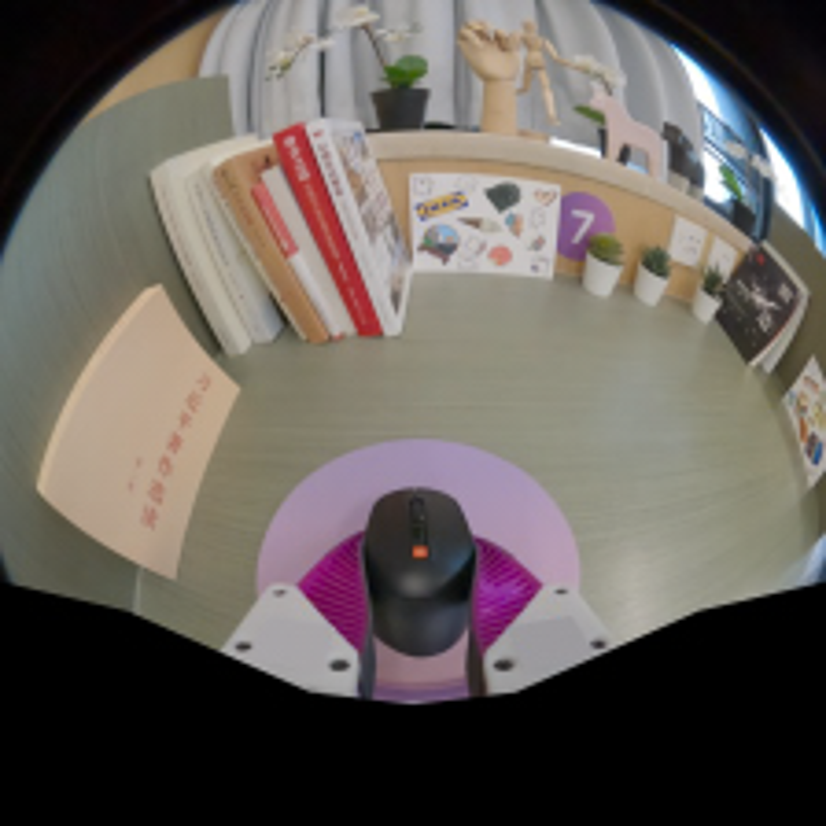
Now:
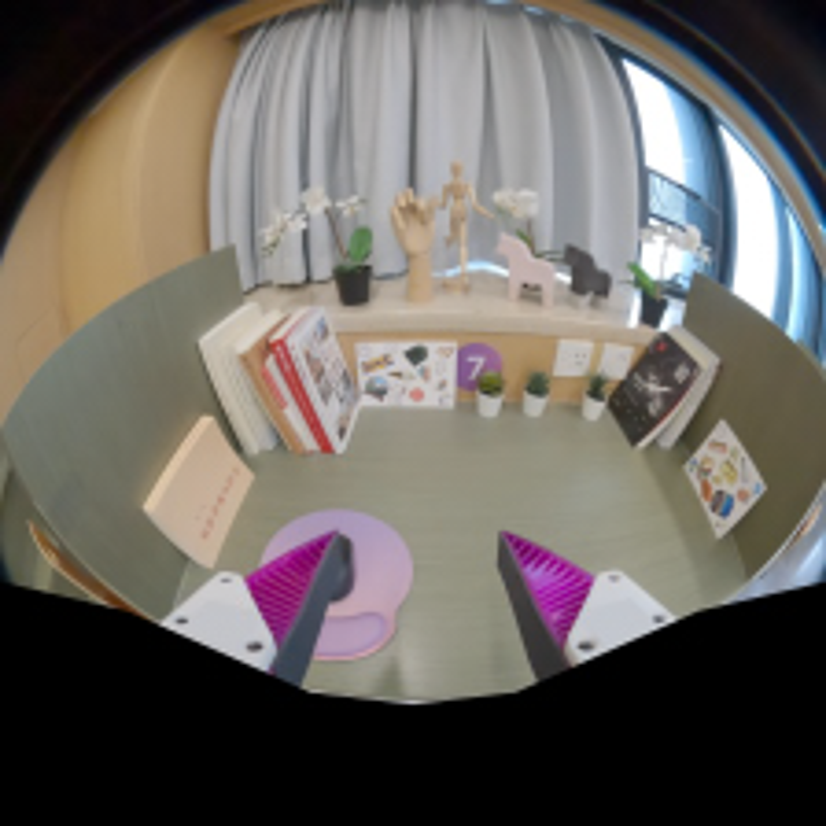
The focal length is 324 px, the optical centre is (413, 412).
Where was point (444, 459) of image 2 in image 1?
[568, 346]
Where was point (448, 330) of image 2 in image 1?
[549, 167]
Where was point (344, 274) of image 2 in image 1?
[388, 94]
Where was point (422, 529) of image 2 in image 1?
[573, 469]
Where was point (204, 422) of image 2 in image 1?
[146, 295]
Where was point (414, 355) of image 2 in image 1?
[500, 197]
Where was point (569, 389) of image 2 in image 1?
[680, 279]
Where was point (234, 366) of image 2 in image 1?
[205, 194]
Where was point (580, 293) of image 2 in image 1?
[682, 175]
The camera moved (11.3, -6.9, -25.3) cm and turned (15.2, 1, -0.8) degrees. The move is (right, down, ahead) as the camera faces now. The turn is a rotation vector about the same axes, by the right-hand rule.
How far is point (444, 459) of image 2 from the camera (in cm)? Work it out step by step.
Same point in image 1: (568, 346)
Lens distortion: too large to triangulate
Depth by eye ≈ 59.6 cm
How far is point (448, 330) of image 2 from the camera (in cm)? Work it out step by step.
Same point in image 1: (549, 167)
Lens distortion: too large to triangulate
Depth by eye ≈ 64.4 cm
